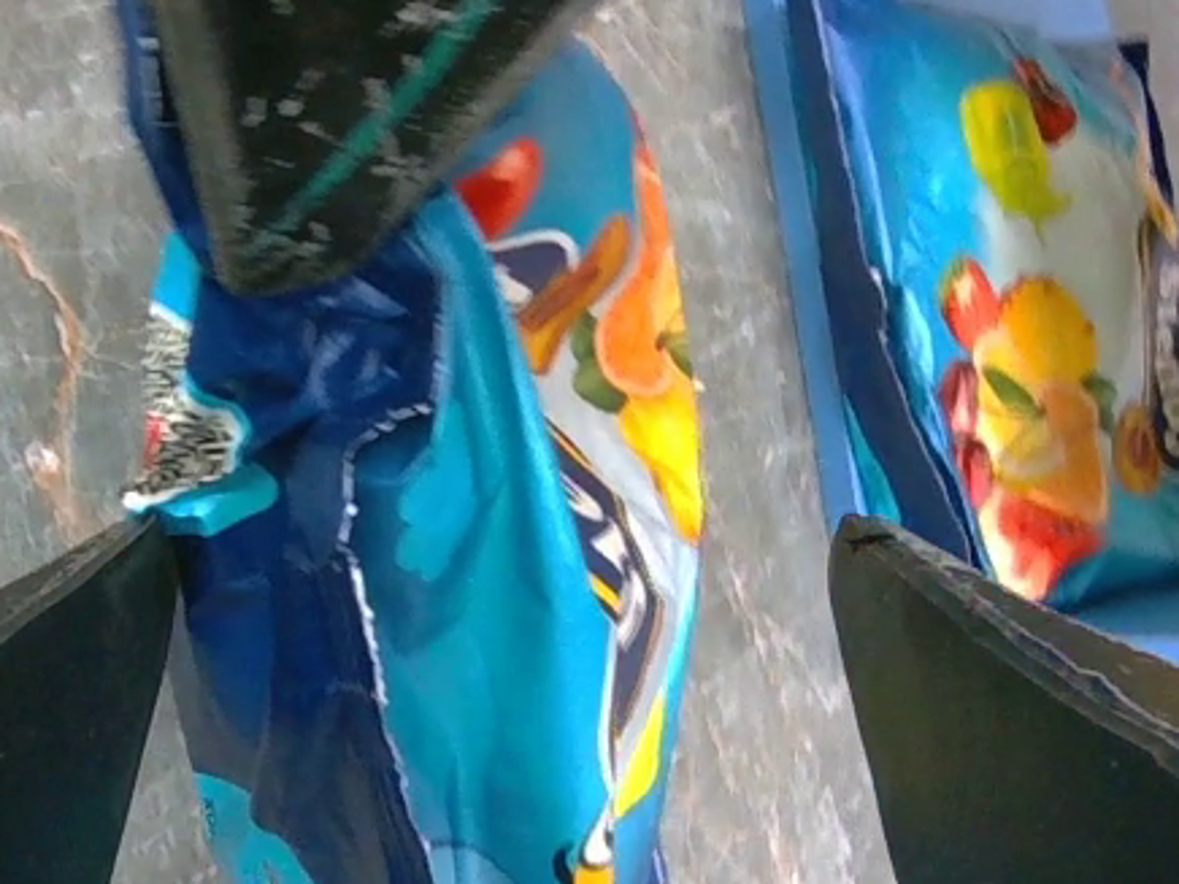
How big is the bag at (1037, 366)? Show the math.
Physical span ≈ 17.1 cm
Edges: (932, 9), (1105, 593)
Apparent span = sqrt((1105 - 932)^2 + (593 - 9)^2) = 609 px
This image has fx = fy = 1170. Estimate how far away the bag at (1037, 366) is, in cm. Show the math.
Distance = focal length * physical span / apparent span = 1170 * 17.1 / 609 = 32.9 cm
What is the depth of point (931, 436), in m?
0.302
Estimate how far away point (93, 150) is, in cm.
23.2
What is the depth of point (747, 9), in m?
0.351
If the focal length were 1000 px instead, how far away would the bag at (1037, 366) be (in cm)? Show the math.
Distance = focal length * physical span / apparent span = 1000 * 17.1 / 609 = 28.1 cm
